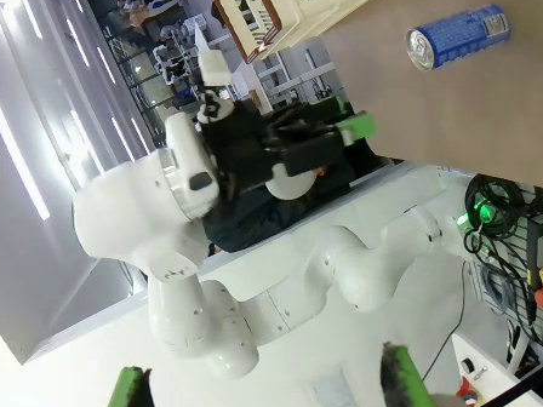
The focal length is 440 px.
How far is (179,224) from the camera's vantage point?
0.460m

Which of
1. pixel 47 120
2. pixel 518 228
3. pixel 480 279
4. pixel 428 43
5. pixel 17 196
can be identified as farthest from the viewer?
pixel 47 120

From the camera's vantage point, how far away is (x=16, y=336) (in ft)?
6.153

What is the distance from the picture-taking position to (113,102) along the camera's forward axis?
613.1 centimetres

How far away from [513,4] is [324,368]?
59.72 inches

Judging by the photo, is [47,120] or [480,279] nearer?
[480,279]

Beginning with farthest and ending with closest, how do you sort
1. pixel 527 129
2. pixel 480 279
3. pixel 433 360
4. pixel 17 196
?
pixel 17 196 → pixel 433 360 → pixel 480 279 → pixel 527 129

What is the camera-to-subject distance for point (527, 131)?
51.3cm

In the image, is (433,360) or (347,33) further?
(433,360)

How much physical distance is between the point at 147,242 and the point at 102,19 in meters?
7.280

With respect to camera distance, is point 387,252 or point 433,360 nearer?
point 387,252

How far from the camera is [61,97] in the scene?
4687 millimetres

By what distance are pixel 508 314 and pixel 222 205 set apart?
3.057 ft

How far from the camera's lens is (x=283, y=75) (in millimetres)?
4584

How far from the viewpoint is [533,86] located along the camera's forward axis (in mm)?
465

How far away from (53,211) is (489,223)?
3.261m

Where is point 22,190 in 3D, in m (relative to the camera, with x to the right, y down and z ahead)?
(-1.840, -0.132, 2.862)

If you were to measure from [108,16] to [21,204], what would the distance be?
195.07 inches

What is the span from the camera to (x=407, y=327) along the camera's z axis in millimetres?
1640

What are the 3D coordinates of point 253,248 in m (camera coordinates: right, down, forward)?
(-0.069, 0.177, 1.688)

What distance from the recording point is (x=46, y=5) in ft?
16.692

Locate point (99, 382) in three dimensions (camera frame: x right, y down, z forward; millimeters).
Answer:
(-753, 765, 1677)

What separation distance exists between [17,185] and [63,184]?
942 millimetres
